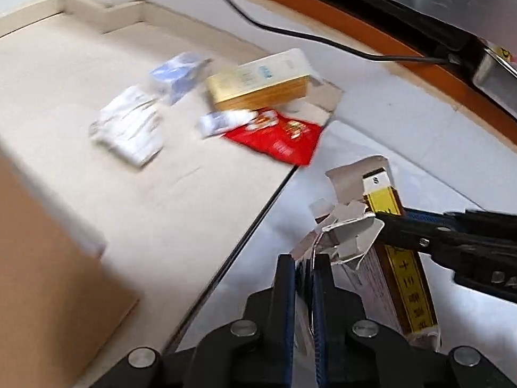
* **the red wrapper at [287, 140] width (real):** 3 inches
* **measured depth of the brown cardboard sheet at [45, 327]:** 6 inches
